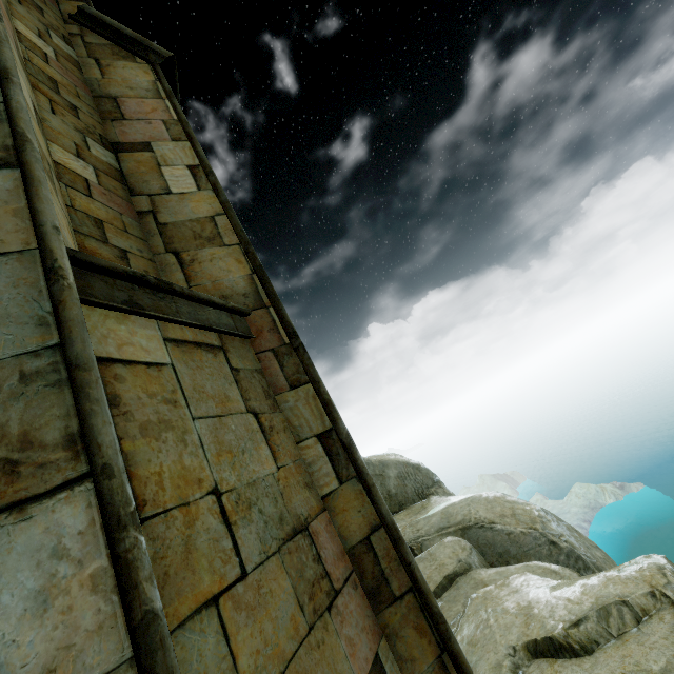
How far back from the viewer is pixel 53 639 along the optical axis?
98cm

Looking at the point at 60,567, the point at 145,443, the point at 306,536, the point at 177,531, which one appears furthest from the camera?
the point at 306,536

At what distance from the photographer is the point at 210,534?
5.28 feet

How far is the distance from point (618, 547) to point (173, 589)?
72310mm

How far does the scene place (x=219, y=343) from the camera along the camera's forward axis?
2586 mm

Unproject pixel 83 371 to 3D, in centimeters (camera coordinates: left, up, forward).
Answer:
(99, -13, 131)

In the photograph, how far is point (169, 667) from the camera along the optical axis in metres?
1.00

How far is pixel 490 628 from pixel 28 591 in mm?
3636

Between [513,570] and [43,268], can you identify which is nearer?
[43,268]

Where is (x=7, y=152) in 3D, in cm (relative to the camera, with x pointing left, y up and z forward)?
(171, 96, 175)

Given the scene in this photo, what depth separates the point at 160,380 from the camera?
1897 mm

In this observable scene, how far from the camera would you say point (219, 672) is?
1308 mm

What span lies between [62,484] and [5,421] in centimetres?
32

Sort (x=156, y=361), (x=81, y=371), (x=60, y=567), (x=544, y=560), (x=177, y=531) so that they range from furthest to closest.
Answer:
(x=544, y=560) → (x=156, y=361) → (x=177, y=531) → (x=81, y=371) → (x=60, y=567)

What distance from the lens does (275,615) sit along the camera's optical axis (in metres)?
1.65

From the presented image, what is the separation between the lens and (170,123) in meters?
4.12

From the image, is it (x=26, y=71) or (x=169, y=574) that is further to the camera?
(x=26, y=71)

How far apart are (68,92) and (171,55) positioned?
1.75 metres

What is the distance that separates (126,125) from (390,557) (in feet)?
16.8

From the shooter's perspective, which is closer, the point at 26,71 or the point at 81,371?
the point at 81,371

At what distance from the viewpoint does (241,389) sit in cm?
249

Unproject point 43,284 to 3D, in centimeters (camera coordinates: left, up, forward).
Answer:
(128, 23, 147)

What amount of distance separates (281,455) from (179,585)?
43.2 inches
